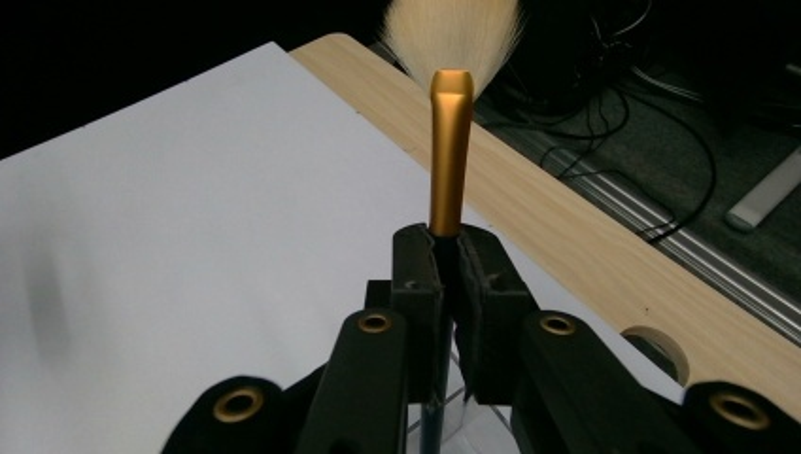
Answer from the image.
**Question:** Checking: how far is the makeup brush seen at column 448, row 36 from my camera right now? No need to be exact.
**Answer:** 9cm.

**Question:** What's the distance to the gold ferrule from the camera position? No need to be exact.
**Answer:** 8cm.

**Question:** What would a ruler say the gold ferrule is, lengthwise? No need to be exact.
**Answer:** 4cm.

